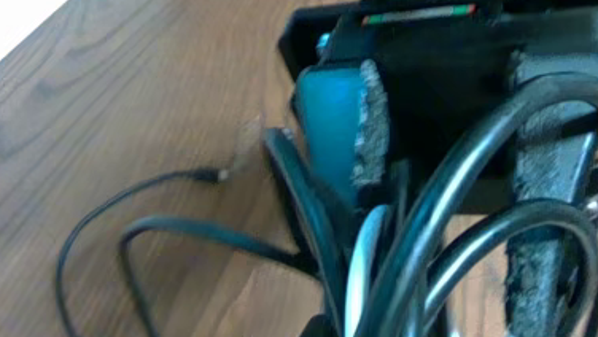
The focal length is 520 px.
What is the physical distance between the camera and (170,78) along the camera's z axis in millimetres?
589

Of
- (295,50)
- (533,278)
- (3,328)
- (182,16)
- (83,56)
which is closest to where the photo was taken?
(533,278)

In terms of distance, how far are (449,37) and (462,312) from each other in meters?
0.301

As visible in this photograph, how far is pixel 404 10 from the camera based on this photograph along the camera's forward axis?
0.424 ft

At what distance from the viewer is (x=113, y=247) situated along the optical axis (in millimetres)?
429

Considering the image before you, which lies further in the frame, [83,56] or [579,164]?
[83,56]

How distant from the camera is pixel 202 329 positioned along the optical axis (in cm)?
37.4

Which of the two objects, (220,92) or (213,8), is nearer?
(220,92)

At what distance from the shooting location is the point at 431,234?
0.072 m

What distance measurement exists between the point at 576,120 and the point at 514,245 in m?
0.028

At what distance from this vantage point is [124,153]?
0.506 m

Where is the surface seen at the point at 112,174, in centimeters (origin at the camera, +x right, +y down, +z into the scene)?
(-16.5, 0.5, 48.6)

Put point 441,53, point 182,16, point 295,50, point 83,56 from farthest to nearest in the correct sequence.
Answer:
point 182,16 > point 83,56 > point 295,50 > point 441,53

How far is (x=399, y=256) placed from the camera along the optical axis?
0.071m

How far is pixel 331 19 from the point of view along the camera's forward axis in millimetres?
141

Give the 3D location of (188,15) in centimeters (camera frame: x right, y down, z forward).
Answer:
(-14.1, -20.0, 69.2)

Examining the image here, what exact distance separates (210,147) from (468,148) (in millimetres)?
444

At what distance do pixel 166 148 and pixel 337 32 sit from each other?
1.308 ft

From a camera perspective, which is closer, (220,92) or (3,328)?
(3,328)

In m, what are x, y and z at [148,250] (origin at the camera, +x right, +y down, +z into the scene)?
(-0.116, 0.064, 0.425)

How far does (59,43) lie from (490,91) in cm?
63.4

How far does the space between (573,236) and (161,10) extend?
68.6cm

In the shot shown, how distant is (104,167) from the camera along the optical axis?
0.493 metres
